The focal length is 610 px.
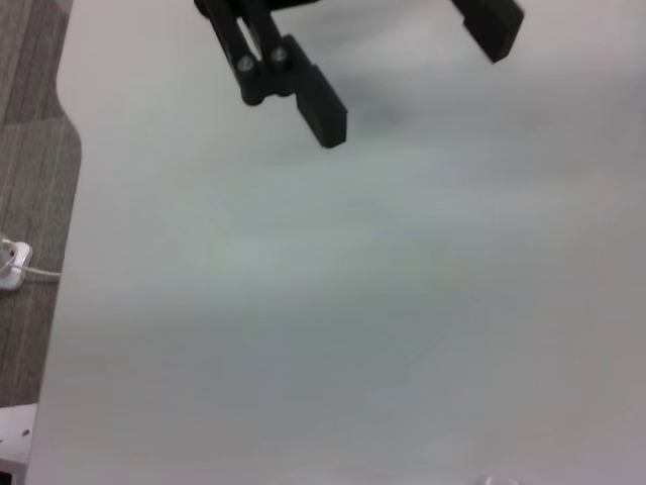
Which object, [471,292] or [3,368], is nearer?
[471,292]

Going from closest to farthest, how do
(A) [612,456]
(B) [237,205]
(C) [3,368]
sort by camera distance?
(A) [612,456]
(B) [237,205]
(C) [3,368]

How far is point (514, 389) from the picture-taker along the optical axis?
0.227 m

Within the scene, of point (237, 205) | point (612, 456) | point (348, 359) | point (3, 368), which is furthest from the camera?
point (3, 368)

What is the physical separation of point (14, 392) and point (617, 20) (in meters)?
1.223

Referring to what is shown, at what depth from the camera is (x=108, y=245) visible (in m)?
0.290

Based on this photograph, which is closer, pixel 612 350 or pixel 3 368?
pixel 612 350

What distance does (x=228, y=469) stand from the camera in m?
0.231

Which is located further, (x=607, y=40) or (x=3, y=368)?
(x=3, y=368)

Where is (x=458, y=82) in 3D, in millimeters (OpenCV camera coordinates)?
(63, -79, 300)

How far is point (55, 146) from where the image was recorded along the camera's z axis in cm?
133.3

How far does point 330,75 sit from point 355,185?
7.1 cm

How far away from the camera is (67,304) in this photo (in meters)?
0.279

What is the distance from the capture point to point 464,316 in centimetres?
24.3

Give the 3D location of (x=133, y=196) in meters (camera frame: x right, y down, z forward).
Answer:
(-0.096, -0.023, 0.301)

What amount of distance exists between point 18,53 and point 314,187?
1472mm

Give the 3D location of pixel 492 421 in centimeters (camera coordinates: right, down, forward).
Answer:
(5.9, 6.4, 22.3)

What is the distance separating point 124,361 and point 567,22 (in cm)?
26.3

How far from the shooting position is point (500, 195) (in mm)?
267

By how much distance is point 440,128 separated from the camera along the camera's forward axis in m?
0.289

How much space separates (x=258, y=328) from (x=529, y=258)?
115 mm

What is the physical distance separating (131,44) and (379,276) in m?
0.209

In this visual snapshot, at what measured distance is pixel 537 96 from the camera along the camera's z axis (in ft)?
0.945
